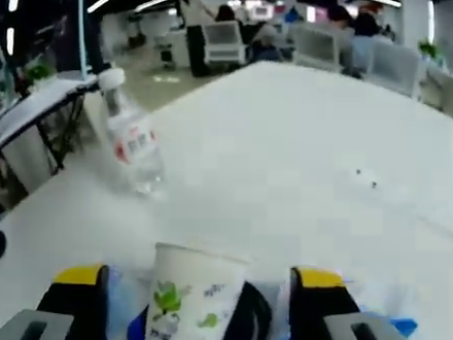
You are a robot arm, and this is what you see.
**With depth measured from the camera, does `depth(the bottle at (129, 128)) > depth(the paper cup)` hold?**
yes

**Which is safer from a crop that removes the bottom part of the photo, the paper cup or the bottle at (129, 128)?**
the bottle

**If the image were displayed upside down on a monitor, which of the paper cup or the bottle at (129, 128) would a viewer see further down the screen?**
the bottle

